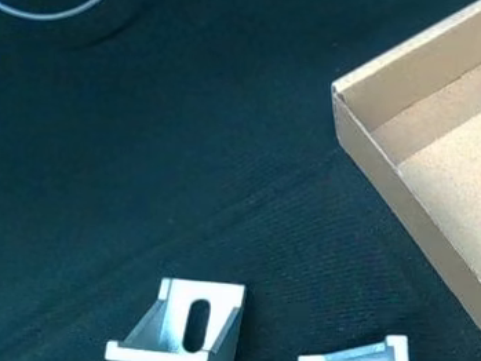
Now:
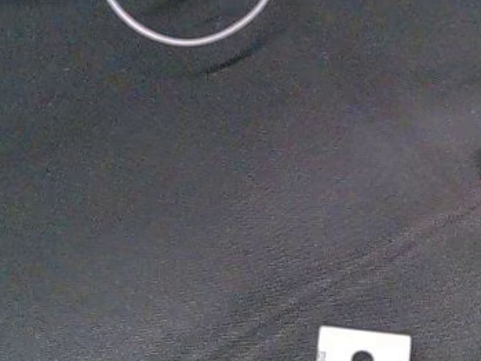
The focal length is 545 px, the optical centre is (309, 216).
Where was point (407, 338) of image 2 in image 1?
[244, 286]
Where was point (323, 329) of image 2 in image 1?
[166, 280]
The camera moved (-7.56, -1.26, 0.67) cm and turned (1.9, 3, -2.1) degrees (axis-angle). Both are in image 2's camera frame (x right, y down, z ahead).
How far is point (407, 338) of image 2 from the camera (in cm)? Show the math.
Match in image 1: (244, 286)
Lens distortion: small
With the camera's turn undone = (244, 286) rotated by (-1.9, -3, 2.1) degrees = (212, 302)
Shift in x = 212 − 407 = -195 px
Pixels from centre = 212 − 309 = -97 px
Depth = (focal length × move right − pixels from centre × move ahead) ÷ shift = (545 × (-7.56) − (-97) × 0.67) ÷ (-195) = (-4120.2 − (-64.99)) ÷ (-195) = -4055.21 ÷ (-195) = 20.8 cm
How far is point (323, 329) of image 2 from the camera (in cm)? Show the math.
Match in image 1: (166, 280)
Lens distortion: small
With the camera's turn undone = (166, 280) rotated by (-1.9, -3, 2.1) degrees = (132, 294)
Shift in x = 132 − 323 = -191 px
Pixels from centre = 132 − 309 = -177 px
Depth = (focal length × move right − pixels from centre × move ahead) ÷ shift = (545 × (-7.56) − (-177) × 0.67) ÷ (-191) = (-4120.2 − (-118.59)) ÷ (-191) = -4001.61 ÷ (-191) = 21.0 cm
